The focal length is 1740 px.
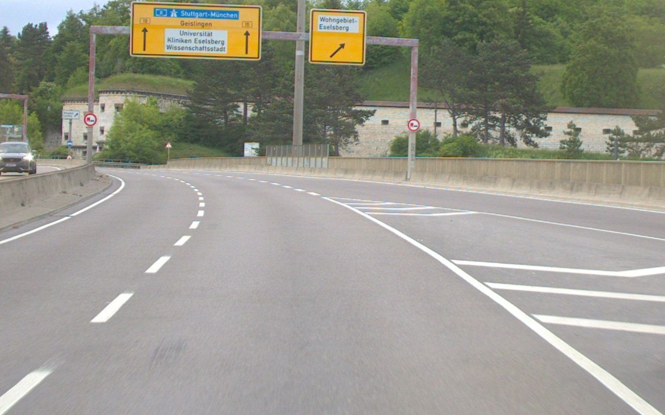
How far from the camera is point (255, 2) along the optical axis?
7692 cm

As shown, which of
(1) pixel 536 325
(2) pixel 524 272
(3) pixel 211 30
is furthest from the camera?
(3) pixel 211 30

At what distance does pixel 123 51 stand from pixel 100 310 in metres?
61.3

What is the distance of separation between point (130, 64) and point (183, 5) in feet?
11.6

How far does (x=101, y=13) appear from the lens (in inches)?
3009

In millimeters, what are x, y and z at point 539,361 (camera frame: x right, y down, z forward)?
(1496, 1108, 12574)

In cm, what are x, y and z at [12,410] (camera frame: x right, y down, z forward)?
(-188, 118, 1026)

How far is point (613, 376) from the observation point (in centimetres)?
1178

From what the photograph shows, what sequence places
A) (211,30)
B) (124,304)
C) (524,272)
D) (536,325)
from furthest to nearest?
(211,30), (524,272), (124,304), (536,325)

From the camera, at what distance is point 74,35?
3005 inches

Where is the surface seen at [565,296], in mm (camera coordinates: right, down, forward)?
(2432, 923, 18115)

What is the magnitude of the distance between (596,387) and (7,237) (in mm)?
18980

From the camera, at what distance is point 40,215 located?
35604 millimetres

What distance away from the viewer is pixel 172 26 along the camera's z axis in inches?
3023

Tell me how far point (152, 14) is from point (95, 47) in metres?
2.89

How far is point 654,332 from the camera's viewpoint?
14550mm

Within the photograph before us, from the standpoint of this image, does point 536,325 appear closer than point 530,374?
No

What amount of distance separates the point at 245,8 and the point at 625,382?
66576 millimetres

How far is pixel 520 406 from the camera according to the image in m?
10.6

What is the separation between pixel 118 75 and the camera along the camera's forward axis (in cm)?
7680

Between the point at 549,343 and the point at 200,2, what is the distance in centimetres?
6438

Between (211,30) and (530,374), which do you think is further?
(211,30)

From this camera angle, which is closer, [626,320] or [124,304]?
[626,320]
